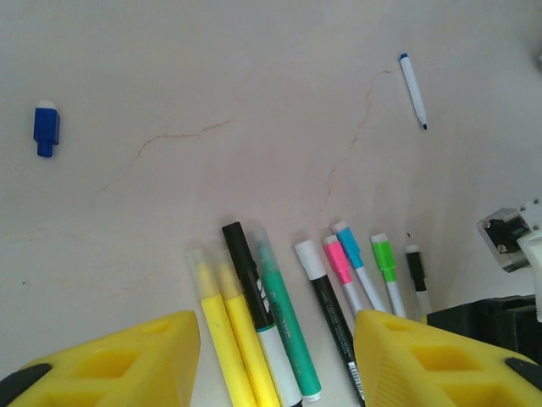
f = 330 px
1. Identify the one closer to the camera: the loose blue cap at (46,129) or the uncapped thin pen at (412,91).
loose blue cap
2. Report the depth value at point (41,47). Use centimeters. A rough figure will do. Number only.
25
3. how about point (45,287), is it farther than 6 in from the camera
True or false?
true
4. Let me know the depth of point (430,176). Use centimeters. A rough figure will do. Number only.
34
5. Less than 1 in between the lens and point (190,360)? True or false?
false
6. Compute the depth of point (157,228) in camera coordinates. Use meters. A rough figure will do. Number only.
0.25
